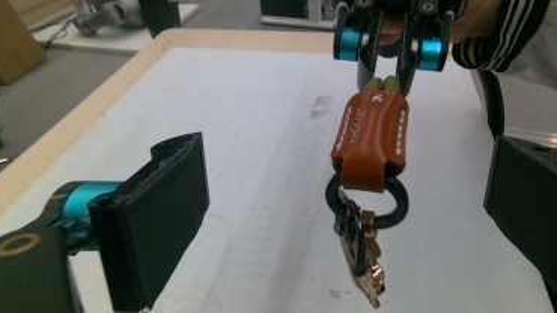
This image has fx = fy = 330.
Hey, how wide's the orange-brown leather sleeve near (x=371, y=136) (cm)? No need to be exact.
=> Maybe 2 cm.
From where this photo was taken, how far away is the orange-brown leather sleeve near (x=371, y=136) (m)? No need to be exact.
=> I'd estimate 0.10 m.
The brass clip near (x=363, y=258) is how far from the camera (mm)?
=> I'd say 107 mm.
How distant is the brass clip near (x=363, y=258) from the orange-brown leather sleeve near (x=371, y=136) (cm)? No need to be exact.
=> Roughly 4 cm in a straight line.
